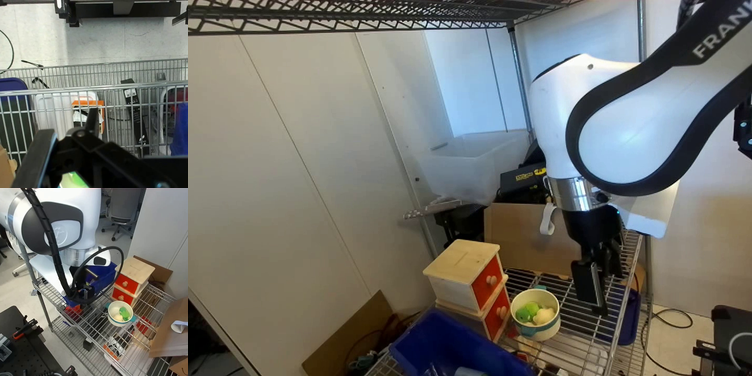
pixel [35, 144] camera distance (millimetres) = 108
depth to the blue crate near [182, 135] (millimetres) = 337
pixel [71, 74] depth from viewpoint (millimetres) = 1162
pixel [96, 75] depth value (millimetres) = 1125
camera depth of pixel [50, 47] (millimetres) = 1186
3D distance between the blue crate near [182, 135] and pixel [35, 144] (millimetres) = 305
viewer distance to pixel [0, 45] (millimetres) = 1228
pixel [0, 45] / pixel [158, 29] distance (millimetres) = 944
